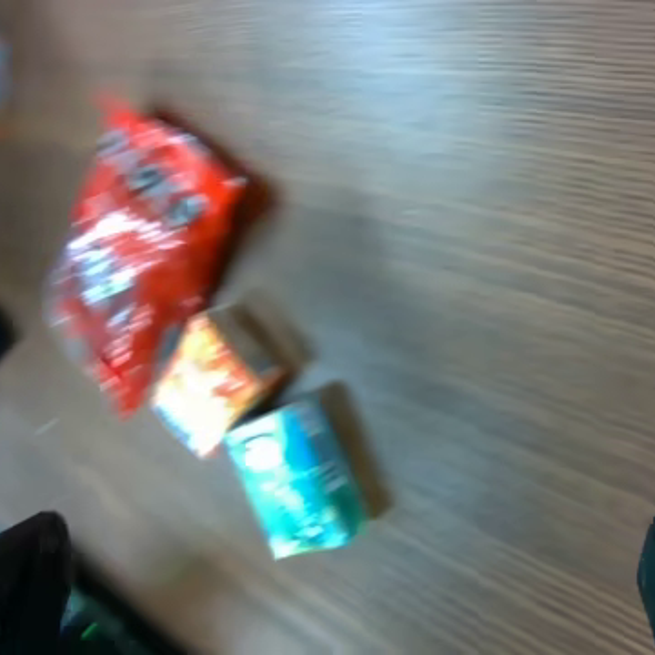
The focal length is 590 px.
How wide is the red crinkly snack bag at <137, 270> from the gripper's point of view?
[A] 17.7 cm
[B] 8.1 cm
B
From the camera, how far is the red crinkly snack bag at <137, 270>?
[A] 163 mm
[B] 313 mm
B
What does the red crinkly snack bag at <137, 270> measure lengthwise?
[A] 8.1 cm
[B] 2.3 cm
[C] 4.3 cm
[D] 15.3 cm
D
